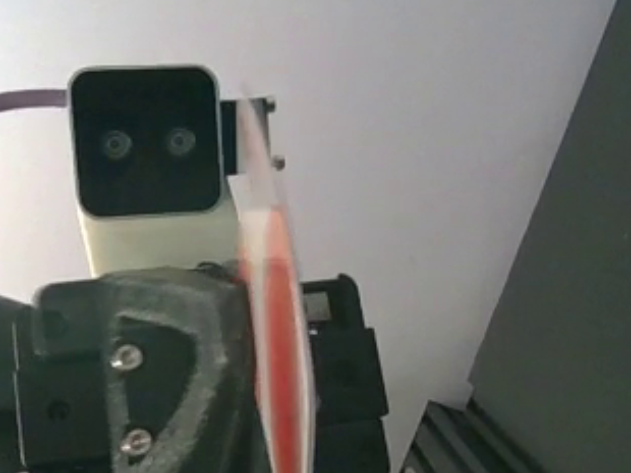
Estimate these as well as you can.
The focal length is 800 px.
Is the surface at x=143, y=43 or the surface at x=165, y=170 the nearer one? Reply in plain English.
Between the surface at x=165, y=170 and the surface at x=143, y=43, the nearer to the camera turns out to be the surface at x=165, y=170.
Farther one, the surface at x=444, y=347 or the surface at x=501, y=363? Reply in plain English.
For the surface at x=444, y=347 versus the surface at x=501, y=363, the deeper object is the surface at x=444, y=347.
What's the length of the vector from the surface at x=84, y=198 to the surface at x=165, y=170? Reply in plain English.
The Euclidean distance from the surface at x=84, y=198 to the surface at x=165, y=170 measures 2.4 centimetres.
Now find how far the surface at x=434, y=433 is from the surface at x=444, y=347. Reply in plain English.
The straight-line distance between the surface at x=444, y=347 and the surface at x=434, y=433 is 8.9 centimetres.
Depth-wise, which is further back, the surface at x=434, y=433 or the surface at x=84, y=198? Reply in plain English.
Between the surface at x=84, y=198 and the surface at x=434, y=433, the one that lies farther from the camera is the surface at x=434, y=433.
How far do you reckon the surface at x=143, y=43 is from the surface at x=72, y=272? Reply in plain English.
Going straight from the surface at x=143, y=43 to the surface at x=72, y=272 covers 20.7 centimetres.
